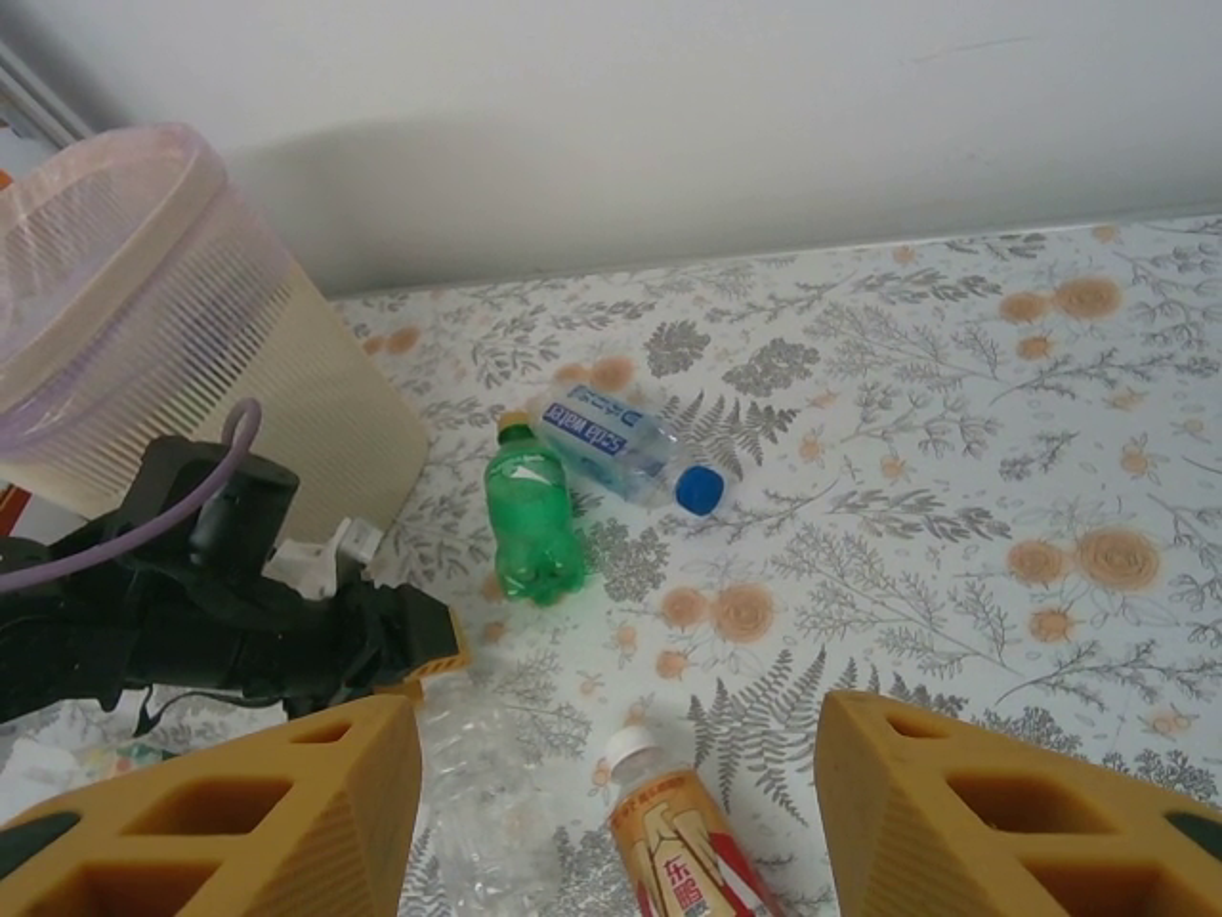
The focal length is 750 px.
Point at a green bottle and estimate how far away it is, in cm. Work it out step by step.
Position in the image: (541, 562)
Edges: (489, 518), (569, 499)
Size in the image = sqrt((569 - 489)^2 + (518 - 499)^2) = 82 px
Actual size: about 6.0 cm
Depth = focal length * actual size / size in the image = 750 * 6.0 / 82 = 54.9 cm
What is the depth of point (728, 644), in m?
0.48
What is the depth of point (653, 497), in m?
0.56
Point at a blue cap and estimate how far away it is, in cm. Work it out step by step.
Position in the image: (697, 491)
Edges: (678, 479), (719, 500)
Size in the image = sqrt((719 - 678)^2 + (500 - 479)^2) = 46 px
Actual size: about 3.1 cm
Depth = focal length * actual size / size in the image = 750 * 3.1 / 46 = 50.5 cm
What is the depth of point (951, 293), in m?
0.57
